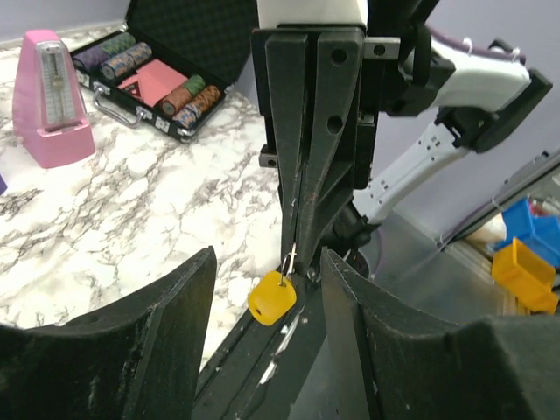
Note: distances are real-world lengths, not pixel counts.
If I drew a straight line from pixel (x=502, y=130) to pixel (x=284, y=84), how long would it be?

roughly 41.3 cm

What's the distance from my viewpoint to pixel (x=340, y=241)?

roughly 66.5 cm

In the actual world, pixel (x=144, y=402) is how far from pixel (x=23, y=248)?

roughly 53.4 cm

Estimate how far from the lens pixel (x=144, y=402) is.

roughly 7.3 cm

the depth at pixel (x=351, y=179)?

roughly 22.2 cm

